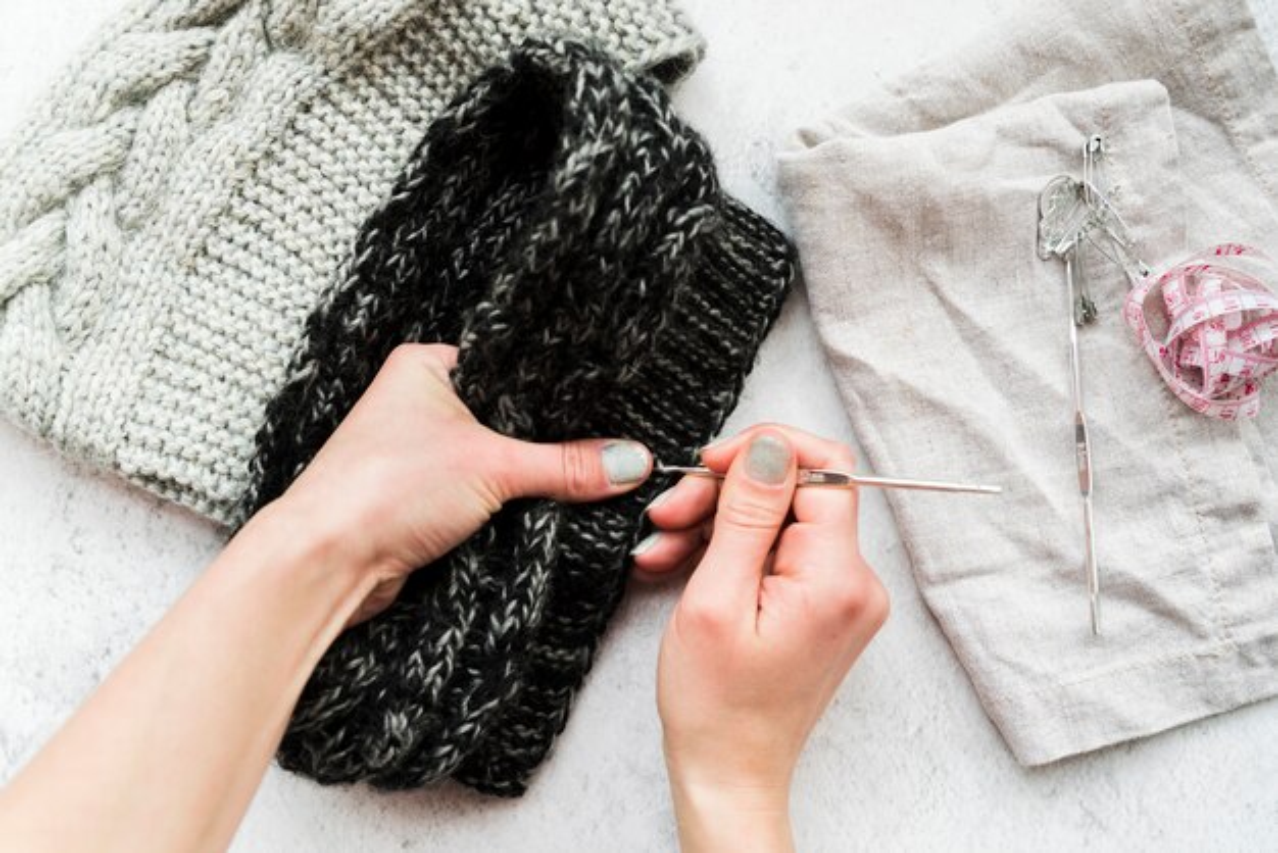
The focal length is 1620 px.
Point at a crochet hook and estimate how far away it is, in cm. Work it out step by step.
Location: (846, 480)
Edge pixels: (654, 468), (1001, 488)
Apparent size = sqrt((1001 - 654)**2 + (488 - 468)**2) = 348 px
Physical size ~ 11.8 cm
Distance = focal length * physical size / apparent size = 1620 * 11.8 / 348 = 54.9 cm
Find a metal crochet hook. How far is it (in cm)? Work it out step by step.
Location: (1068, 249)
Edge pixels: (1056, 180), (1097, 633)
Apparent size = sqrt((1097 - 1056)**2 + (633 - 180)**2) = 455 px
Physical size ~ 16.7 cm
Distance = focal length * physical size / apparent size = 1620 * 16.7 / 455 = 59.5 cm
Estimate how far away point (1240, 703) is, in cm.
59.0
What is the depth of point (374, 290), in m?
0.568
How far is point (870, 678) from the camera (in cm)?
60.1
